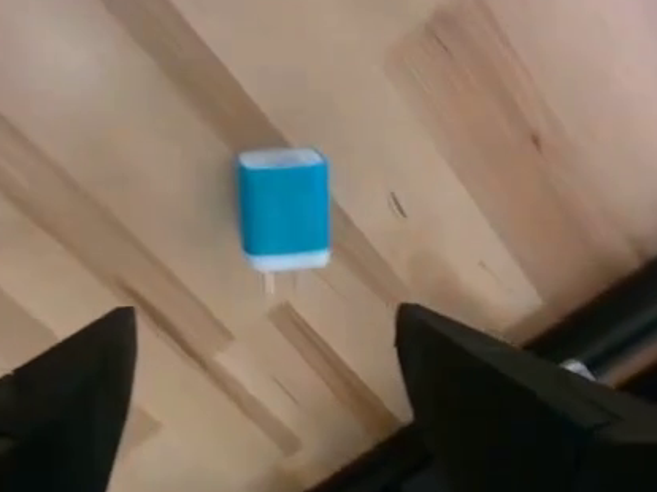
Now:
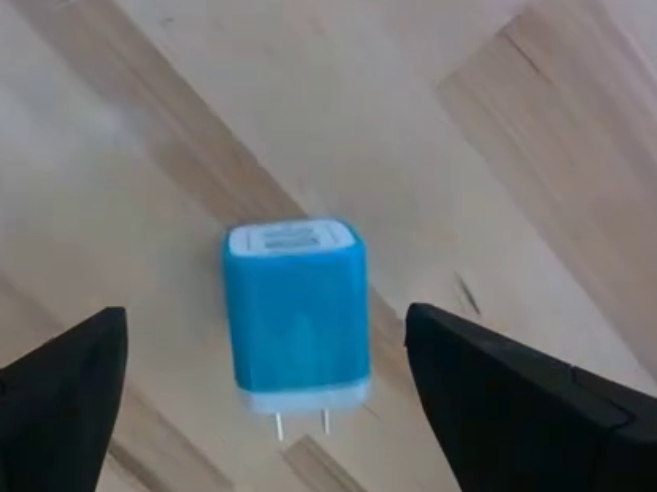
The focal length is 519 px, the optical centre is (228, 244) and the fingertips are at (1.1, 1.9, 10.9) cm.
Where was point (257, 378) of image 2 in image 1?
[257, 245]
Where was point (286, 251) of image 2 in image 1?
[279, 166]
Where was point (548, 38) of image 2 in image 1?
[454, 29]
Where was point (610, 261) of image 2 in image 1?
[489, 179]
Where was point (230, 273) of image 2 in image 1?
[242, 180]
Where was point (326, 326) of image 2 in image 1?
[302, 214]
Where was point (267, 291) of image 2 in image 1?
[266, 191]
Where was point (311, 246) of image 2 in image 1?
[294, 163]
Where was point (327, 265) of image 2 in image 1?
[304, 175]
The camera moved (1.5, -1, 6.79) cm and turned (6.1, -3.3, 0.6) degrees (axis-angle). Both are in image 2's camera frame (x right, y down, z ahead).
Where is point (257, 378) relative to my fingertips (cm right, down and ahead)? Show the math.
Match in image 1: (257, 245)
Lens distortion: small
Corrected for the turn = (257, 245) rotated by (-6.1, 3.3, -0.6) degrees = (288, 300)
Disparity in y = 300 − 378 = -78 px
Pixels from centre = 300 − 244 = 56 px
Depth = (focal length × move down − pixels from centre × move ahead) ÷ disparity = (519 × (-1) − 56 × 6.79) ÷ (-78) = (-519 − 380.24) ÷ (-78) = -899.24 ÷ (-78) = 11.5 cm
Right of the camera = (x − centre x) × depth ÷ focal length = (257 − 228) × 11.5 ÷ 519 = 0.6 cm
Down from the camera = (y − centre y) × depth ÷ focal length = (378 − 244) × 11.5 ÷ 519 = 3.0 cm
Offset = (right, down, depth) − fingertips = (0.6, 3.0, 11.5) − (1.1, 1.9, 10.9) = (-0.5, 1.1, 0.6) cm
If I closed now, would that point be between the fingertips? maybe
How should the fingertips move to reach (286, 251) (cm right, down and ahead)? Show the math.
Match in image 1: (279, 166)
Lens distortion: small
Corrected for the turn = (279, 166) rotated by (-6.1, 3.3, -0.6) degrees = (308, 221)
Disparity in y = 221 − 251 = -30 px
Pixels from centre = 221 − 244 = -23 px
Depth = (focal length × move down − pixels from centre × move ahead) ÷ disparity = (519 × (-1) − (-23) × 6.79) ÷ (-30) = (-519 − (-156.17)) ÷ (-30) = -362.83 ÷ (-30) = 12.1 cm
Right of the camera = (x − centre x) × depth ÷ focal length = (286 − 228) × 12.1 ÷ 519 = 1.4 cm
Down from the camera = (y − centre y) × depth ÷ focal length = (251 − 244) × 12.1 ÷ 519 = 0.2 cm
Offset = (right, down, depth) − fingertips = (1.4, 0.2, 12.1) − (1.1, 1.9, 10.9) = (0.3, -1.7, 1.2) cm
If I closed now, would that point be between the fingertips? no
